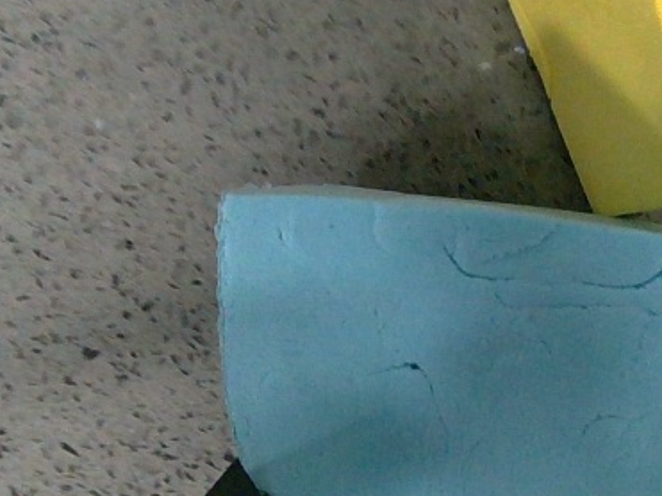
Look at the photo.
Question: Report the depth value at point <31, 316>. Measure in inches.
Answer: Around 6.0 inches.

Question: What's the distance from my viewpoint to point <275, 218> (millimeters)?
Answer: Around 78 millimeters.

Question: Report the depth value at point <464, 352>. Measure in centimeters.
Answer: Around 7.6 centimeters.

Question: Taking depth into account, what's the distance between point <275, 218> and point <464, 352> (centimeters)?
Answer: Around 2.5 centimeters.

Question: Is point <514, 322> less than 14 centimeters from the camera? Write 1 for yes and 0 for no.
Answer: 1

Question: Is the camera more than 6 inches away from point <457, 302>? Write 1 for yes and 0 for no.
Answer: 0

